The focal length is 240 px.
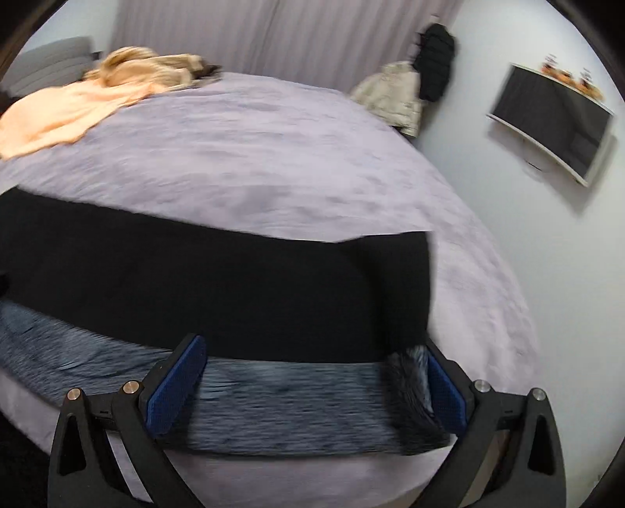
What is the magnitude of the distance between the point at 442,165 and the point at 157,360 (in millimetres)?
1632

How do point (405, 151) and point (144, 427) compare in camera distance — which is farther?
point (405, 151)

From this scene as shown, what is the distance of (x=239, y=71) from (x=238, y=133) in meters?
1.60

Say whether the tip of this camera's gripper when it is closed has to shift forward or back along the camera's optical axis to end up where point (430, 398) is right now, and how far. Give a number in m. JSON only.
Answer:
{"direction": "back", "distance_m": 0.048}

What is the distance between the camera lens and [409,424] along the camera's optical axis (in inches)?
3.89

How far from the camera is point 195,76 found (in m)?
0.73

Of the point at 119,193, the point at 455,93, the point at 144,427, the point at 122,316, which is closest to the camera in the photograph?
the point at 144,427

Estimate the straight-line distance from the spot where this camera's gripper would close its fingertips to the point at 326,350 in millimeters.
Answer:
14

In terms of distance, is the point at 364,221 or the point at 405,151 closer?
the point at 364,221

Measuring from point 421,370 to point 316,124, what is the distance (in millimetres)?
542

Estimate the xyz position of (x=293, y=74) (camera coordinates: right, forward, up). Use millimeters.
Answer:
(-102, 1374, 1442)

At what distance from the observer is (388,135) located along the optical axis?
63.4 centimetres

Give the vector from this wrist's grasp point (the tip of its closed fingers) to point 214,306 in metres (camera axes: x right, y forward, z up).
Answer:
(-0.055, 0.004, 0.014)

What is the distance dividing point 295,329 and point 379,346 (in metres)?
0.05

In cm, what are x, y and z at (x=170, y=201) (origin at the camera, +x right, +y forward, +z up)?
(-12.8, 19.4, 6.2)

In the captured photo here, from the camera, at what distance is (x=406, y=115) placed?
1.31m

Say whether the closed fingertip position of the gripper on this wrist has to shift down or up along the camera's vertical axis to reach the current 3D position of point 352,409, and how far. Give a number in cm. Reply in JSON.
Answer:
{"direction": "down", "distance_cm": 3.8}

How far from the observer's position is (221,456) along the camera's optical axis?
0.281 feet

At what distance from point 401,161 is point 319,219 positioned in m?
0.36

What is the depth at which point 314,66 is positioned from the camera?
52.53 inches

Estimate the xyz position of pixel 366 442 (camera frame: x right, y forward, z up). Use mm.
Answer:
(31, 97, -90)

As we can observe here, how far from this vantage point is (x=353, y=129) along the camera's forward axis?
53.8 centimetres

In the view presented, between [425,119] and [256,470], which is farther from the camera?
[425,119]

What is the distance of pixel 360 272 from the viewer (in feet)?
0.55

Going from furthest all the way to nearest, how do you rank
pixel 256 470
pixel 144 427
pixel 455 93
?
pixel 455 93 → pixel 256 470 → pixel 144 427

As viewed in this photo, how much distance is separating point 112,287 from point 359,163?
375mm

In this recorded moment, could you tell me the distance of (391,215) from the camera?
0.890 feet
